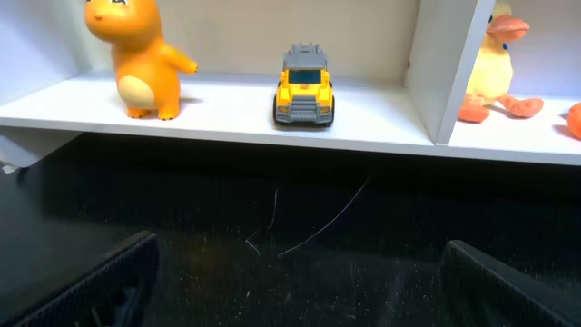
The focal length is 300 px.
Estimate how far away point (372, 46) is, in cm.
42.0
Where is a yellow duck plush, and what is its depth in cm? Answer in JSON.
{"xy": [491, 77], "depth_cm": 31.8}
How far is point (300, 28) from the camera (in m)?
0.42
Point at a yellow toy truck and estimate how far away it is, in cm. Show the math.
Pixel: (303, 105)
Edges: (278, 83), (331, 85)
Span in the image = √((331 - 278)² + (85 - 83)²) = 53 px
Real span ≈ 5.2 cm
Depth = focal length × real span / span in the image = 300 × 5.2 / 53 = 29.4 cm
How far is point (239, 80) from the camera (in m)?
0.45
